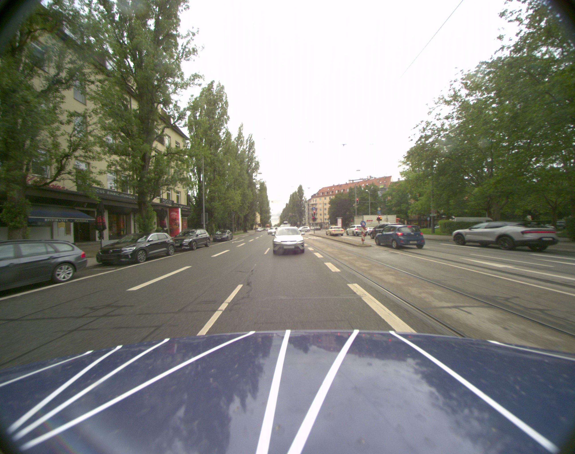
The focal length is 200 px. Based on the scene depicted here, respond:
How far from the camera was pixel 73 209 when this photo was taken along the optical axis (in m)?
17.4

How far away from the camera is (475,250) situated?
38.3 ft

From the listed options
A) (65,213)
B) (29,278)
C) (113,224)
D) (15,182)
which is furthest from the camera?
(113,224)

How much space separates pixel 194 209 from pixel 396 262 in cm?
4354

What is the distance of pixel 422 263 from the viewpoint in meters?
7.95

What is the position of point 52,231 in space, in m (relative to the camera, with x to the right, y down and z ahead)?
(-19.05, 0.23, 16.28)

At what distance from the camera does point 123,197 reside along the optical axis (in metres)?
21.8

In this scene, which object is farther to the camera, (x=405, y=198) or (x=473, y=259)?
(x=405, y=198)

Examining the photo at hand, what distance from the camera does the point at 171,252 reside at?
12.7 metres

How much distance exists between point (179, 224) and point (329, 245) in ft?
58.3

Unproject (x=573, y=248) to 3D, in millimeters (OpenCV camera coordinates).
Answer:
(16522, 1112, 11698)

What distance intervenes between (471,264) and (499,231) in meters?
7.04

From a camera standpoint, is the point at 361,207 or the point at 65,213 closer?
the point at 65,213

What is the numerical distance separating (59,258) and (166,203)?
22772 millimetres

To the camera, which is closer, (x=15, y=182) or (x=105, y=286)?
(x=105, y=286)

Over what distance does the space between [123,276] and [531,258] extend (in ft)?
56.9

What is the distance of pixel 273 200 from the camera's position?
200 ft

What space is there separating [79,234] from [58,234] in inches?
178

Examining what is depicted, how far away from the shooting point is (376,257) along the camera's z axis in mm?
9838

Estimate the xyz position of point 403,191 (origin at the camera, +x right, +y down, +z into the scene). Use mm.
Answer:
(36676, -12029, 64661)

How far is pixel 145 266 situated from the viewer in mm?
9616

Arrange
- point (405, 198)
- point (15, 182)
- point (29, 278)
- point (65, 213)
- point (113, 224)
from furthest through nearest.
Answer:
1. point (405, 198)
2. point (113, 224)
3. point (65, 213)
4. point (15, 182)
5. point (29, 278)

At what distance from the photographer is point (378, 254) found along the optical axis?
423 inches
